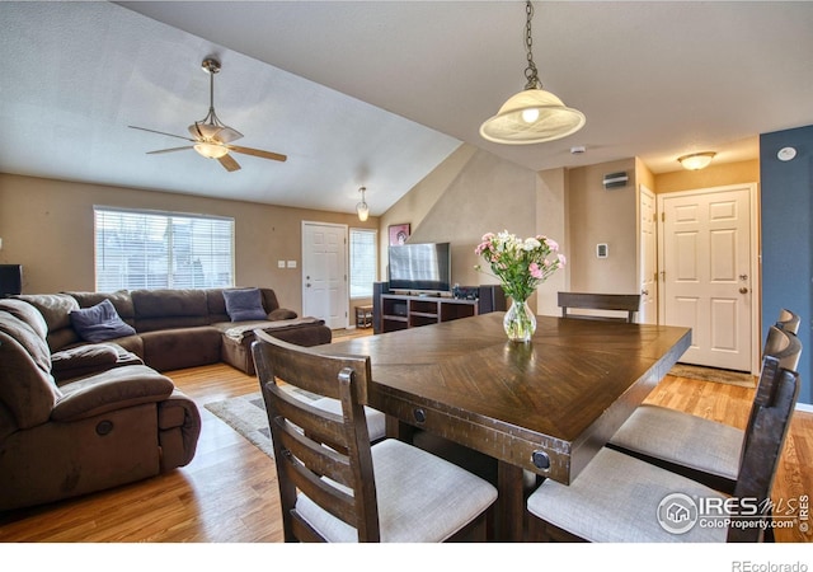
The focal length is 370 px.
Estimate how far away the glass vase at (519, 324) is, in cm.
171.9
